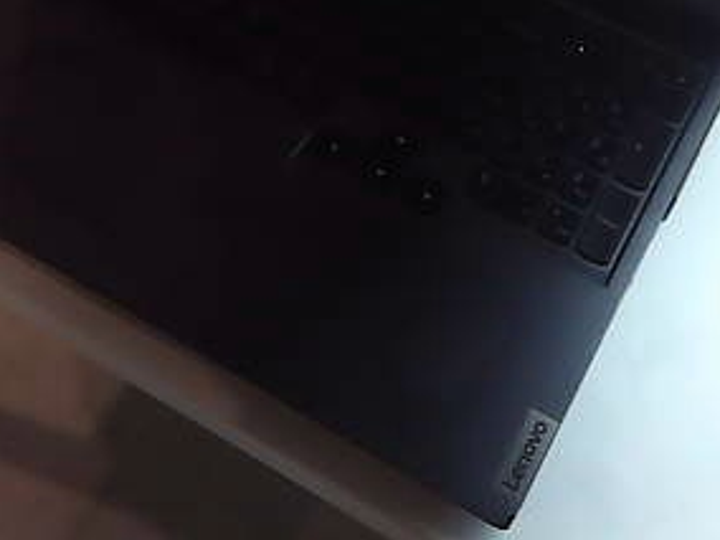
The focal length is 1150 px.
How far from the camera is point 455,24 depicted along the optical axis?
1.579ft

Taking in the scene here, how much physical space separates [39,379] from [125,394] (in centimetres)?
9.0

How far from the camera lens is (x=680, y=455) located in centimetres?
42.2

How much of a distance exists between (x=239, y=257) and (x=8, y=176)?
0.095m

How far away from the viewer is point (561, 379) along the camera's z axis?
0.413 meters

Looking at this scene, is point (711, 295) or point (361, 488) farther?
point (711, 295)

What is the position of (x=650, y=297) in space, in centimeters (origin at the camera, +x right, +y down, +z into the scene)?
(11.2, 1.1, 44.8)

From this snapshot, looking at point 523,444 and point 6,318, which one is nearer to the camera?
point 523,444

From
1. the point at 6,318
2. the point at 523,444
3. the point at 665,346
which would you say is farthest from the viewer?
the point at 6,318

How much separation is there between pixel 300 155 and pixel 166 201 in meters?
0.055

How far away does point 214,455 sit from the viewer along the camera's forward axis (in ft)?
3.859

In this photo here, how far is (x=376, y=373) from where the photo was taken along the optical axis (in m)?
0.411

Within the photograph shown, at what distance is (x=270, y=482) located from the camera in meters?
1.167

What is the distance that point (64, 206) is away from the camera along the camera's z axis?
43.5cm

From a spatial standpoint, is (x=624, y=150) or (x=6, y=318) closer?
(x=624, y=150)

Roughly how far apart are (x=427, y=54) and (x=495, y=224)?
8.3 cm

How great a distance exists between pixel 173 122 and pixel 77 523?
0.778m

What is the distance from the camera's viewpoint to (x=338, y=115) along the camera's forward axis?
45.8 centimetres

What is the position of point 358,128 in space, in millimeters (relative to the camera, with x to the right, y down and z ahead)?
(-1, -56, 456)

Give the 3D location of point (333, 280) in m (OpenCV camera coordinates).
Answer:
(-0.010, 0.004, 0.426)

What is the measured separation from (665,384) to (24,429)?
2.887ft

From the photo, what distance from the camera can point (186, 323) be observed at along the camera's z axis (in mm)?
416

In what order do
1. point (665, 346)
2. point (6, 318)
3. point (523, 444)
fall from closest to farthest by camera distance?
point (523, 444)
point (665, 346)
point (6, 318)
